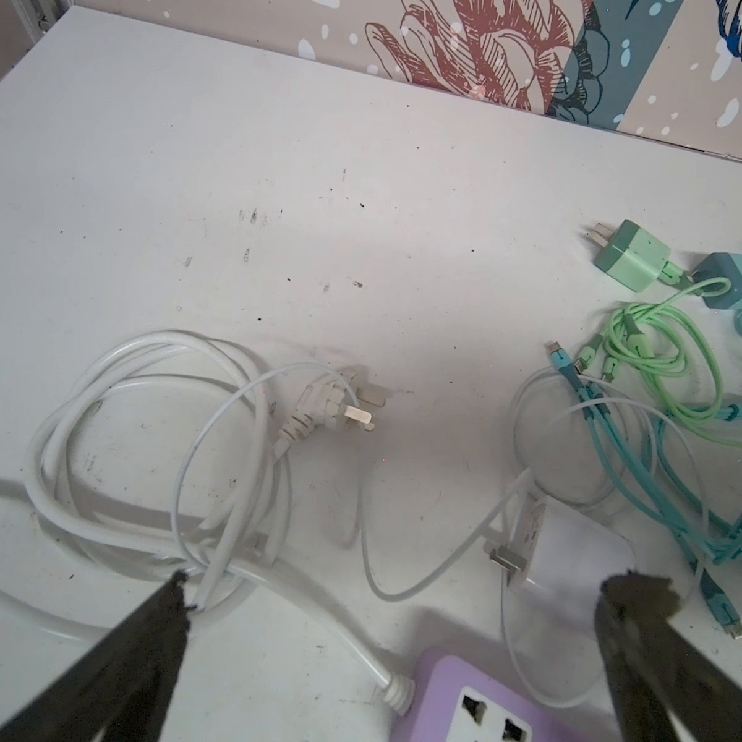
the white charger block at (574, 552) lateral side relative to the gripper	right
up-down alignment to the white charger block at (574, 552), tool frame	down by 0.095 m
